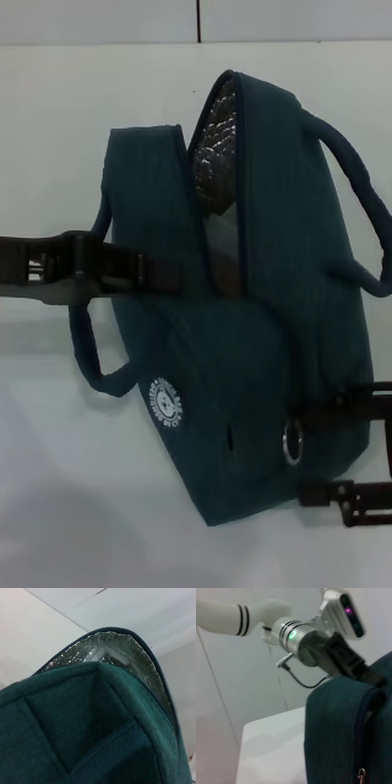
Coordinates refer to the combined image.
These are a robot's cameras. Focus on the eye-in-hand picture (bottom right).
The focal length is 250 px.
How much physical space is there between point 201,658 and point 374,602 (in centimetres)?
101.7

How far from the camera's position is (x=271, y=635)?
47.1 centimetres

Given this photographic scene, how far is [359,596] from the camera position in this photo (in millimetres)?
1023

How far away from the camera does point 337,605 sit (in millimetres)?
392

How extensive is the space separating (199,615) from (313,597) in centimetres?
108.8

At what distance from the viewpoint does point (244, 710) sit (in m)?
1.57

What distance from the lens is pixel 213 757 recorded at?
1634 millimetres

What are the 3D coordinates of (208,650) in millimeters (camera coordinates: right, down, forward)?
(-511, -213, 1462)

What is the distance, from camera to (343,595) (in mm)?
389

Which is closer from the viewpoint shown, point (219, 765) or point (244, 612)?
point (244, 612)

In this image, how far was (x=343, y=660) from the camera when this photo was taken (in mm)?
295

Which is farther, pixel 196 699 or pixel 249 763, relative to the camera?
pixel 196 699

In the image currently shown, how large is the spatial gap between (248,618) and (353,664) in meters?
0.26

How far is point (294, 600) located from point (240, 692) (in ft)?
2.09

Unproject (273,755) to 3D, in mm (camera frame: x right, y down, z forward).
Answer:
(-42, 143, 509)

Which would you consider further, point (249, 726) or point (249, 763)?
point (249, 726)

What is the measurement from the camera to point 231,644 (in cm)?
146.2
